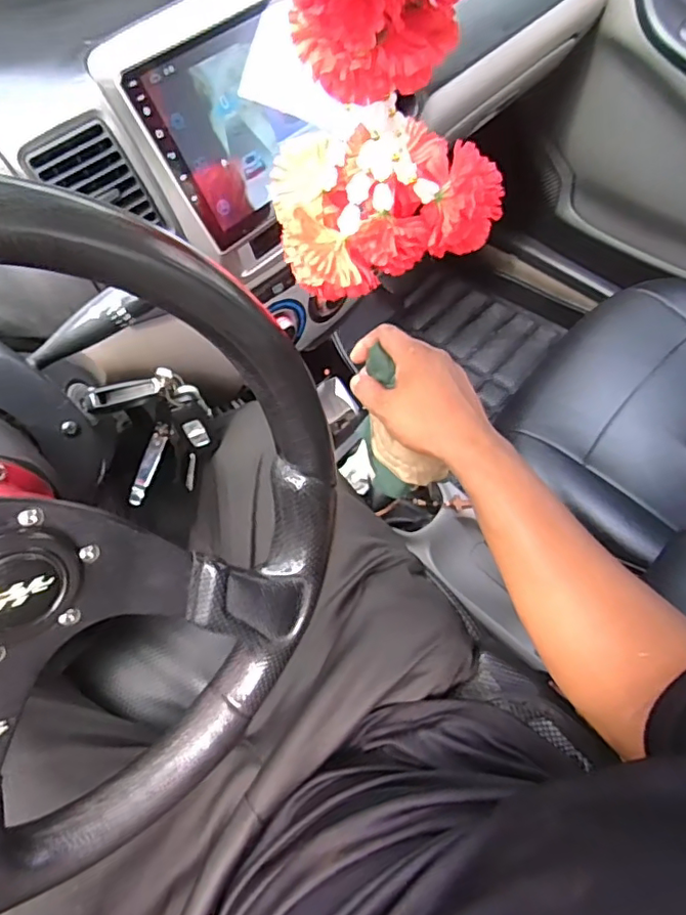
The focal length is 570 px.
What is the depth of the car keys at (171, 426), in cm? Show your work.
Edges: (155, 371), (191, 491)
Physical size ≈ 11.0 cm
Size in pixels = √((191 - 155)² + (491 - 371)²) = 125 px
Distance from the camera = focal length × physical size / size in pixels = 570 × 11.0 / 125 = 50.2 cm
